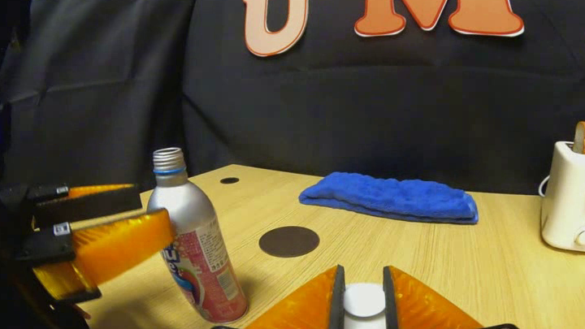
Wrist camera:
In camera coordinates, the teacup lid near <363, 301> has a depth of 11.1 cm.
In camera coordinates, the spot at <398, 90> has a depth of 51.8 cm.
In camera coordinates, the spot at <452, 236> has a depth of 35.0 cm.
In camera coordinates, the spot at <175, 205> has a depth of 19.4 cm.
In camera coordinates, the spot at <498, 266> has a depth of 24.1 cm.
